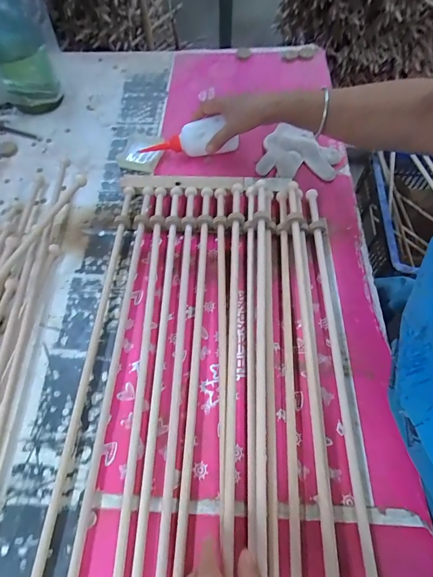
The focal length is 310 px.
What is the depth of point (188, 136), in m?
0.55
